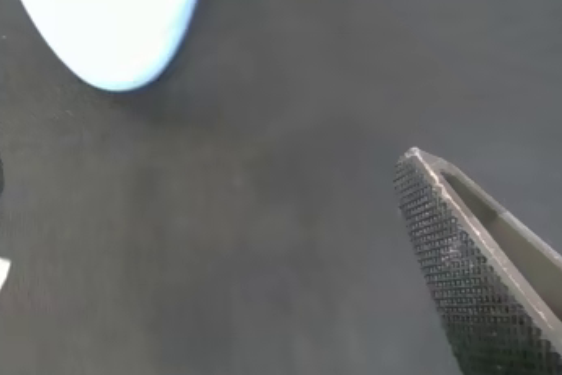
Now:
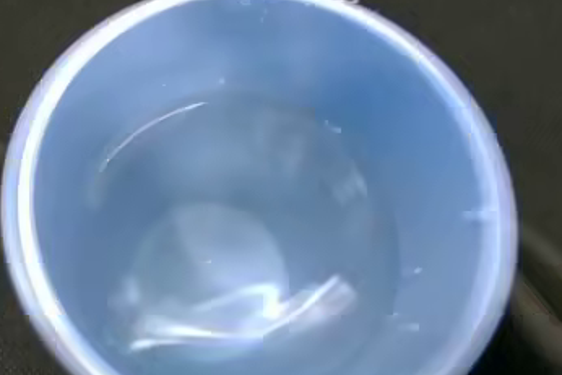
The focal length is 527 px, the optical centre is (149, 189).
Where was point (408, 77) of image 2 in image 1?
out of view
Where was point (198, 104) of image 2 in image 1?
out of view
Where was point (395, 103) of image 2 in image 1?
out of view
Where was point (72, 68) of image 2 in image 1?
out of view
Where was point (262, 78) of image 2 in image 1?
out of view
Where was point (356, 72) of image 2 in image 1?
out of view
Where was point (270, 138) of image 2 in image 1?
out of view
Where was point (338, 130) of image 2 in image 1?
out of view
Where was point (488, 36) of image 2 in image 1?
out of view
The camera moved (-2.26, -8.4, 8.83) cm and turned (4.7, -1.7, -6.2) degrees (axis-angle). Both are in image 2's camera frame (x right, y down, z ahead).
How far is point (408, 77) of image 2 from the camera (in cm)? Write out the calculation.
Match in image 1: out of view, so can't triangulate
Depth by eye: about 8.2 cm
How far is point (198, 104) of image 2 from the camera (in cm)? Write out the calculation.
Match in image 1: out of view, so can't triangulate
Depth by eye: about 10.6 cm
